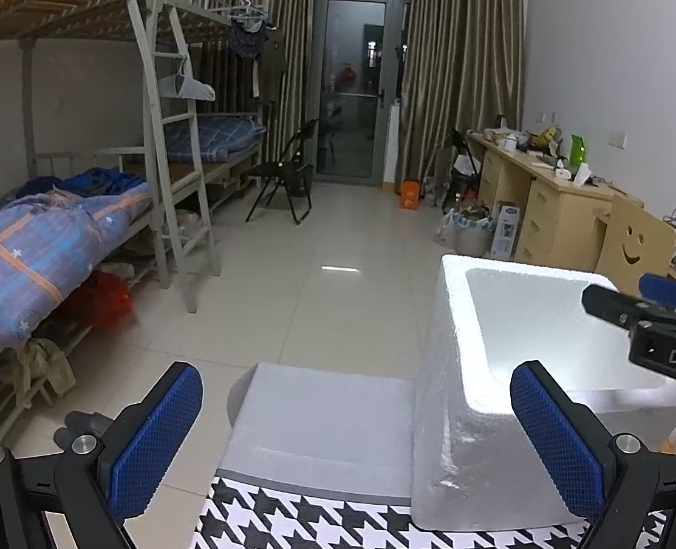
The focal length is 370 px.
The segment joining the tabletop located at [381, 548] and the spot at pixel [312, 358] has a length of 1.29 metres.
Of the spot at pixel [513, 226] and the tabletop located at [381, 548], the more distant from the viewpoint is the spot at pixel [513, 226].
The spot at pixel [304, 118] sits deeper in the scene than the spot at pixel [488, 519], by 3.22 metres.
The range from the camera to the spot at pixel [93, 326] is 1.35 metres.
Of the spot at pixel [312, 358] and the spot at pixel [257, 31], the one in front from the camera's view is the spot at pixel [312, 358].
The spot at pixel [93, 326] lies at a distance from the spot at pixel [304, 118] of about 2.82 metres.
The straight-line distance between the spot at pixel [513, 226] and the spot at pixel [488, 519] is 2.39 metres.
